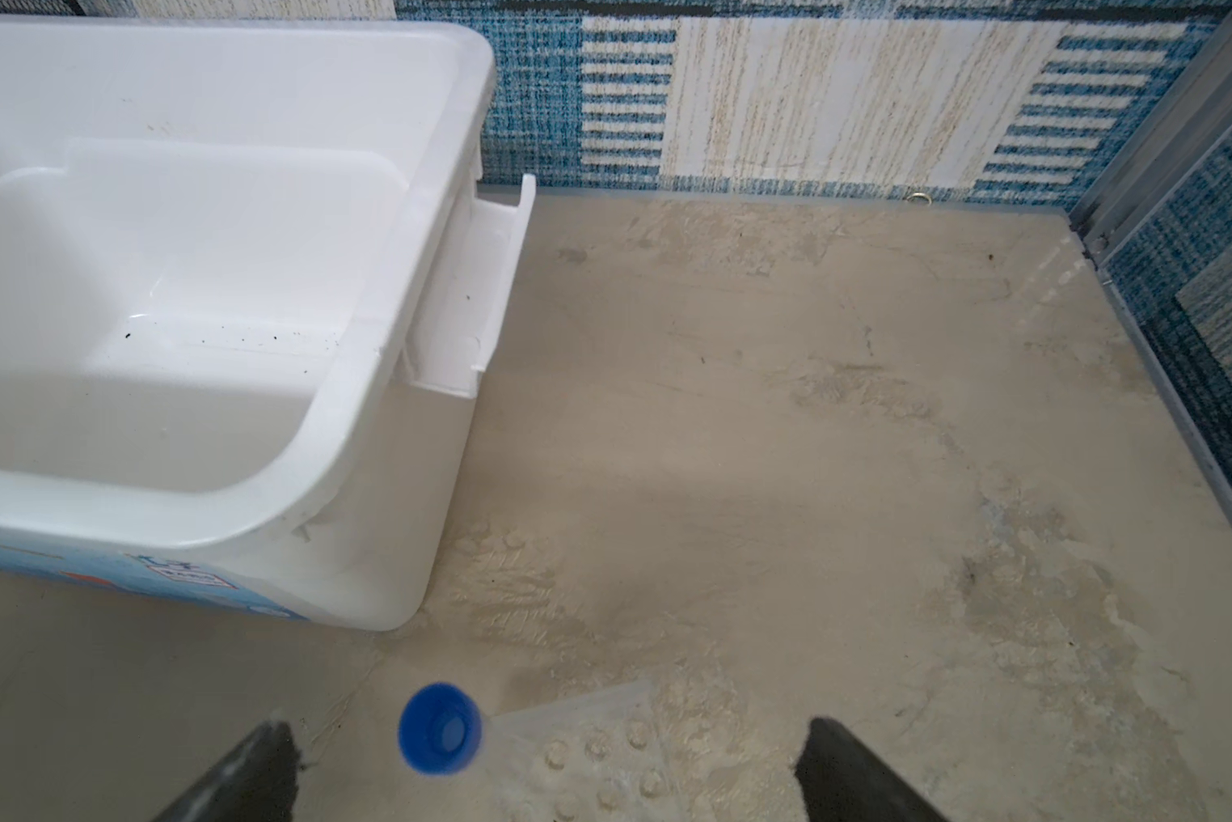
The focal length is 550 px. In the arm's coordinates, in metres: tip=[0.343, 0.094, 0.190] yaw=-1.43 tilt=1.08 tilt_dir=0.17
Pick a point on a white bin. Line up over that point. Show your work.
White bin: at (33, 493)
Spot straight below the gripper: (566, 815)
Gap right in the picture ≈ -0.121 m
Gap up in the picture ≈ 0.053 m
Picture right, in the arm's axes = (cos(yaw), sin(yaw)) = (cos(-1.43), sin(-1.43)) = (0.140, -0.990)
Picture up, in the arm's axes = (-sin(yaw), cos(yaw)) = (0.990, 0.140)
Move = gap right * picture right + gap up * picture up = -0.121 * (0.140, -0.990) + 0.053 * (0.990, 0.140) = (0.036, 0.127) m
Target = tip + move = (0.343, 0.094) + (0.036, 0.127) = (0.379, 0.221) m
Distance to move = sqrt(0.036^2 + 0.127^2) = 0.132 m
Already lined up (within 0.02 m)? 0.132 >= 0.02, so no
